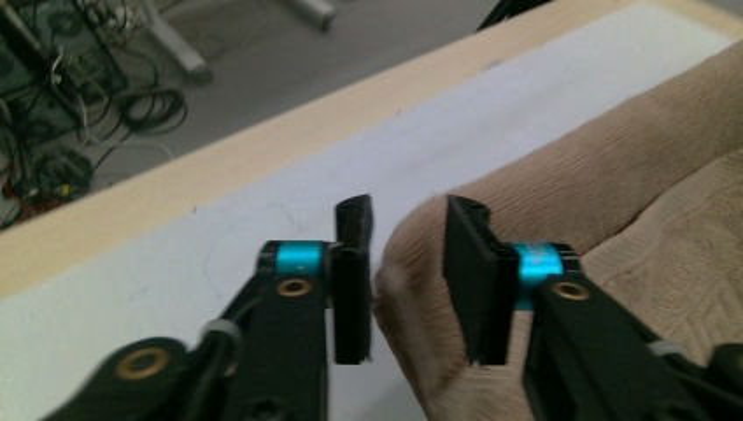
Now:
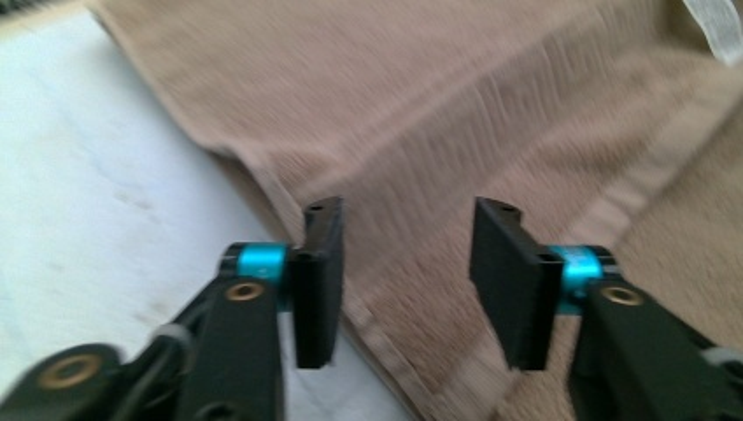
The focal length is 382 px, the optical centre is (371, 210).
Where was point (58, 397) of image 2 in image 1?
on the gripper
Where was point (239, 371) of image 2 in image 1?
on the gripper
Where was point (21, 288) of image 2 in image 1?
out of view
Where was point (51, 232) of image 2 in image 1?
out of view
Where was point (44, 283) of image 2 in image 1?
out of view
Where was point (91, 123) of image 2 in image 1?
hidden
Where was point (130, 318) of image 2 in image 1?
out of view
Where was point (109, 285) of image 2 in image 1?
out of view
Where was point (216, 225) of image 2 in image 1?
out of view
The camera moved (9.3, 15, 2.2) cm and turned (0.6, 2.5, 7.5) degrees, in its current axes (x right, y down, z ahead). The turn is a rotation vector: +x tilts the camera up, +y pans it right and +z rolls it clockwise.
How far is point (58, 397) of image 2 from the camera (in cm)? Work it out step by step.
In image 1: it moves with the camera, so can't triangulate
Estimated depth: about 5.0 cm
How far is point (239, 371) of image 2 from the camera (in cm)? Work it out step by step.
In image 1: it moves with the camera, so can't triangulate
Estimated depth: about 5.3 cm
